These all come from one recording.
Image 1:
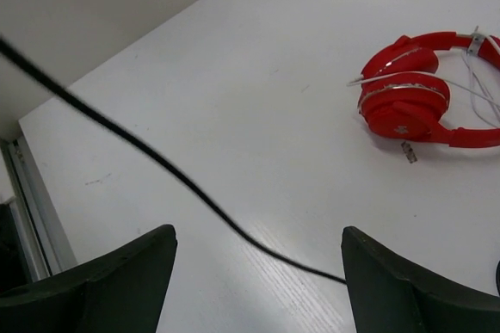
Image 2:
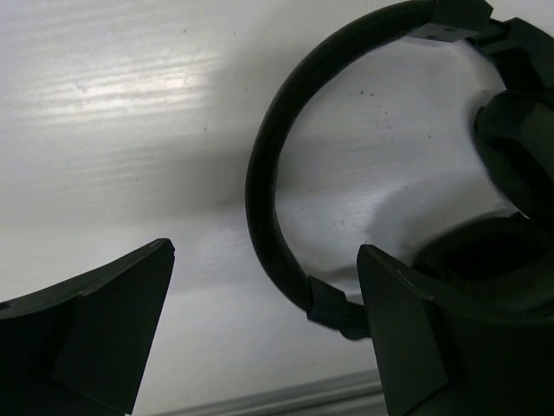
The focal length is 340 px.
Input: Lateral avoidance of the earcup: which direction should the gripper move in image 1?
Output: left
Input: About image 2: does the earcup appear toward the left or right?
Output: right
